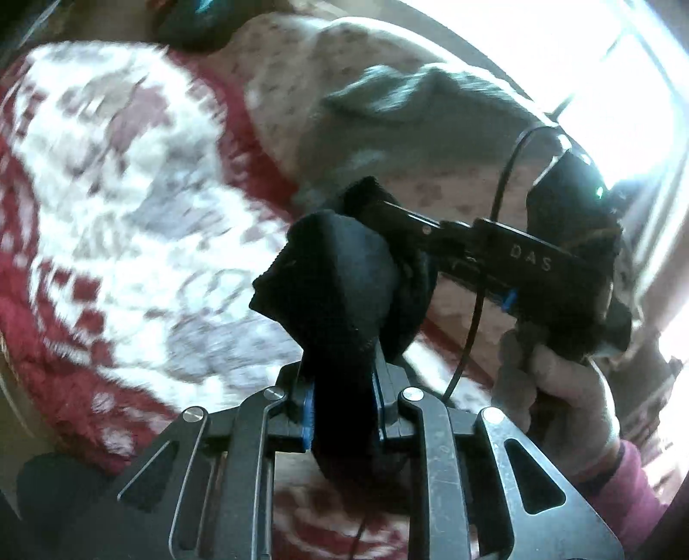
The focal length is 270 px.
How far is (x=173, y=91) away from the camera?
0.855 feet

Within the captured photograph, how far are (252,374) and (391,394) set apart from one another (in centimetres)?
14.7

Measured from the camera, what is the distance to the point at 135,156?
219 millimetres

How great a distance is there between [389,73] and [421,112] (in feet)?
0.37

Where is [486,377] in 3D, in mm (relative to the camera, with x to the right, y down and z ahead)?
(337, 219, 520)

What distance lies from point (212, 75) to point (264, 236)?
0.38m

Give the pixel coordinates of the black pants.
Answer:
[340, 276]

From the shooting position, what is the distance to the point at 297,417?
0.08 m

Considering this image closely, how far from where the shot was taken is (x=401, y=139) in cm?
44.0

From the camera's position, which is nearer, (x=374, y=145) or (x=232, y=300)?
(x=232, y=300)

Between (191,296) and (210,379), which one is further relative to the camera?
(191,296)

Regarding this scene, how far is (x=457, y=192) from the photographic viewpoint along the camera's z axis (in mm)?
493

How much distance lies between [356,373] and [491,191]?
0.56m

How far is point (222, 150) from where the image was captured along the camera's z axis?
360 mm

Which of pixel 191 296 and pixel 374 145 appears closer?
pixel 191 296

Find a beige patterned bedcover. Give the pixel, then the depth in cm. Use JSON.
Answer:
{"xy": [293, 78], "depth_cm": 44.9}

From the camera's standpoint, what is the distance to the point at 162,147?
25.4 centimetres

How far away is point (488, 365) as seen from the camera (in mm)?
532

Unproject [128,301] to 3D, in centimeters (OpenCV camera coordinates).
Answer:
(-17.3, 1.5, 16.2)
